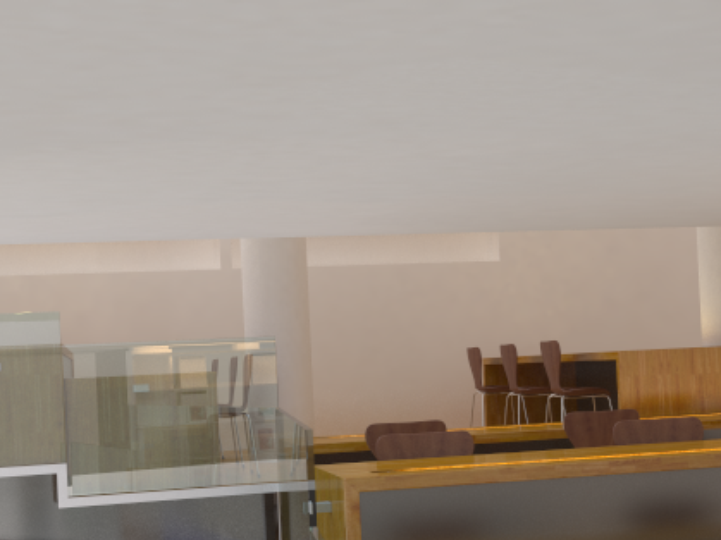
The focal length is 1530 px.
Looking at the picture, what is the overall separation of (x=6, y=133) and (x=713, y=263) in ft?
25.8

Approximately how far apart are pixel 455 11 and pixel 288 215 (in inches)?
60.6

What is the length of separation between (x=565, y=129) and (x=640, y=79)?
1.03ft

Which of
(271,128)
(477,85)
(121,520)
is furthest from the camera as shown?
(121,520)

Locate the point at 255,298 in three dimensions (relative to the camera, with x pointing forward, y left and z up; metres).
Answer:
(9.98, 0.67, -0.19)

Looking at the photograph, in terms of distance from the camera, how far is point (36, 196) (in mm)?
2286

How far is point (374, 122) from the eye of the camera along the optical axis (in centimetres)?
171

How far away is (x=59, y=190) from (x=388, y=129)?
2.11ft

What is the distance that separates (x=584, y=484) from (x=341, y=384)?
682cm

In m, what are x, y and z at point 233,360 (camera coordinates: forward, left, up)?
(8.08, 0.66, -0.48)

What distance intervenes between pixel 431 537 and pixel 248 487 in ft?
10.3

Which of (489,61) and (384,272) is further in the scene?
(384,272)

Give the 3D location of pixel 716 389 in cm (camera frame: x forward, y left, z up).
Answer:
(856, -203, -68)

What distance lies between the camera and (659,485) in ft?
17.0

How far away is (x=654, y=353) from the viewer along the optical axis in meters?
8.51

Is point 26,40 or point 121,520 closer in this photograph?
point 26,40

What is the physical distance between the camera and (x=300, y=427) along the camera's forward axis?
209 inches

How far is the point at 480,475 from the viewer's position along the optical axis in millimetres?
5067

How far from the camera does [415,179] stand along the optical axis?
88.3 inches

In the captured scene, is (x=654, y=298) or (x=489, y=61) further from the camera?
(x=654, y=298)

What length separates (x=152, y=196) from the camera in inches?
92.1

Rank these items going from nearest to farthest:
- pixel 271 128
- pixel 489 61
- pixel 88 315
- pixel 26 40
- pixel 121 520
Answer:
1. pixel 26 40
2. pixel 489 61
3. pixel 271 128
4. pixel 121 520
5. pixel 88 315

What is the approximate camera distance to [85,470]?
25.8ft
